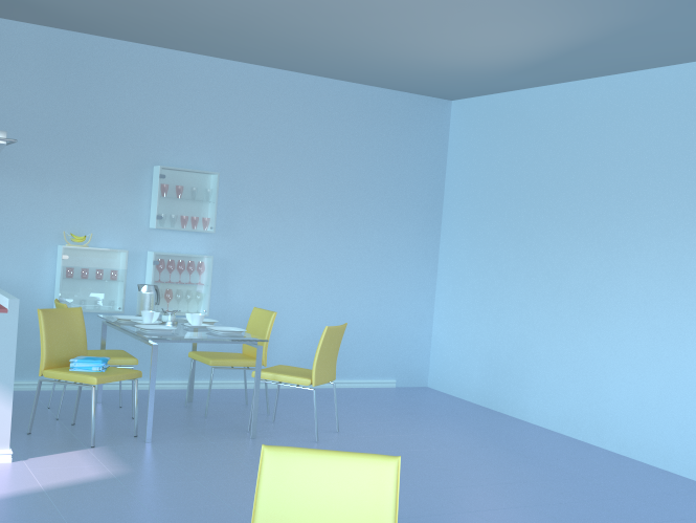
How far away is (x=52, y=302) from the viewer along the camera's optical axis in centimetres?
658

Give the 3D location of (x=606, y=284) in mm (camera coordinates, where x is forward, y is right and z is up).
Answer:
(6081, 1713, -152)

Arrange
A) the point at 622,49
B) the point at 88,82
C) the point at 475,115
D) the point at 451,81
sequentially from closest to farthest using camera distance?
the point at 622,49 → the point at 88,82 → the point at 451,81 → the point at 475,115

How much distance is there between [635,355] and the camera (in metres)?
5.79

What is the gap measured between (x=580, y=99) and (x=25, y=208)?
3941 mm

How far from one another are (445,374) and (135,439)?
10.7ft

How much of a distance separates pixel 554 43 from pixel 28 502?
383cm

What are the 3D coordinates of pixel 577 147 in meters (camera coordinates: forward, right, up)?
(6.50, 1.62, 0.80)

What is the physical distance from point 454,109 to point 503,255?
153 cm

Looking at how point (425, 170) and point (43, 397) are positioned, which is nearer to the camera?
point (43, 397)

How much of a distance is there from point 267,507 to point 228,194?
509 centimetres

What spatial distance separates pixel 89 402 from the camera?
624cm

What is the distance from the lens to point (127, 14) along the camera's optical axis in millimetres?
5854

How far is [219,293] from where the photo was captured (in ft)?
23.5

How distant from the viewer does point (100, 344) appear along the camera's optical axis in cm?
623

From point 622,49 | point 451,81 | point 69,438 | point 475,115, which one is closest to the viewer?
point 69,438

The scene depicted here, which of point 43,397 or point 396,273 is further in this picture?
point 396,273

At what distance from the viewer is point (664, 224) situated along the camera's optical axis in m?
5.65

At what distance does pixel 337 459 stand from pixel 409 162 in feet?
19.0

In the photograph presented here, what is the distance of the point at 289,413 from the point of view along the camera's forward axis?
6.40m

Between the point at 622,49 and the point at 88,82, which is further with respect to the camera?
the point at 88,82

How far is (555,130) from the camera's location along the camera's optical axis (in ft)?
22.1

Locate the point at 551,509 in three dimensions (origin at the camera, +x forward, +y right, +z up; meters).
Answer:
(4.44, 0.98, -1.20)
